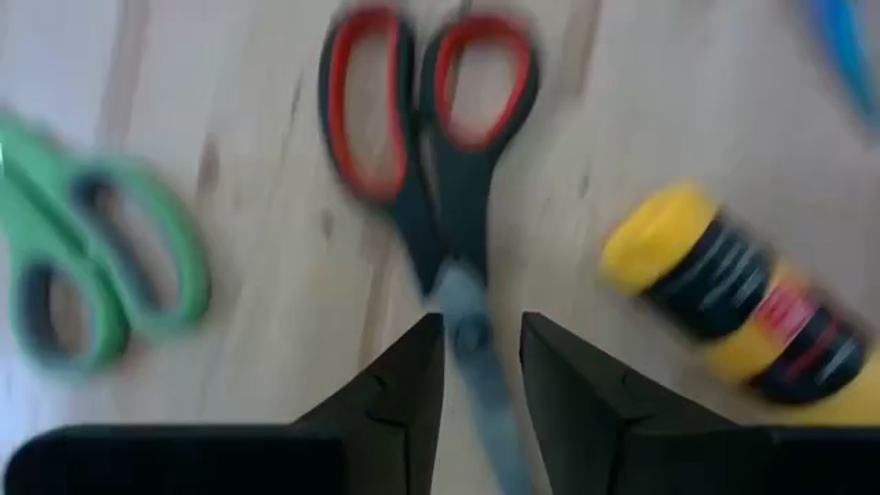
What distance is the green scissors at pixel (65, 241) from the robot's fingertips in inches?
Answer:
5.9 inches
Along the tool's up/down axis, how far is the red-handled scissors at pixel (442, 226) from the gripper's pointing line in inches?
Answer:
0.5 inches up
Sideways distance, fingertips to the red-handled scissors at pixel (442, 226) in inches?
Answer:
0.4 inches to the left
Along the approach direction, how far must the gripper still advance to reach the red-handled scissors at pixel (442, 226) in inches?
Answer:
1.7 inches
